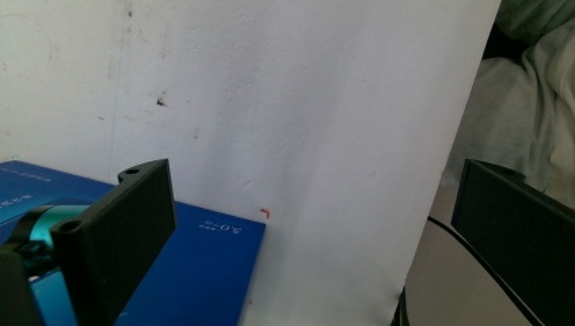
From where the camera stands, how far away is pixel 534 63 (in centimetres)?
37.1

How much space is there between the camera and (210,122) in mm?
261

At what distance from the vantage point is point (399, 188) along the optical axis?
0.264 meters

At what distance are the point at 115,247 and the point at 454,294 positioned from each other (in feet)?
2.056

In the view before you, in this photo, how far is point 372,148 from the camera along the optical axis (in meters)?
0.258

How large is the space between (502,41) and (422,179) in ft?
1.042

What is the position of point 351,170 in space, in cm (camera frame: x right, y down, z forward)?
(5.7, 0.6, 26.2)

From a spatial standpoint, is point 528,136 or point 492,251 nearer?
point 492,251

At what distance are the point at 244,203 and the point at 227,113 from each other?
0.083 metres

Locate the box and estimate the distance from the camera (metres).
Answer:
(204,270), 0.190 metres

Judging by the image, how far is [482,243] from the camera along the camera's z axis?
0.284 feet

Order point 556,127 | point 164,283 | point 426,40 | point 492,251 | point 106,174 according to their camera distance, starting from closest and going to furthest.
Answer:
point 492,251
point 164,283
point 426,40
point 106,174
point 556,127

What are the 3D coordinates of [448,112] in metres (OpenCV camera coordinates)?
(0.137, -0.043, 0.249)

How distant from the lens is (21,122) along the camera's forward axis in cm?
26.9

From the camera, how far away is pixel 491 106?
1.191 feet

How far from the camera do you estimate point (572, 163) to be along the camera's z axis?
0.330 metres

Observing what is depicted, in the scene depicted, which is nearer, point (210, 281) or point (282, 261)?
point (210, 281)

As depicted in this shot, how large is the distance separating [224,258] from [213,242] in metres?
0.021
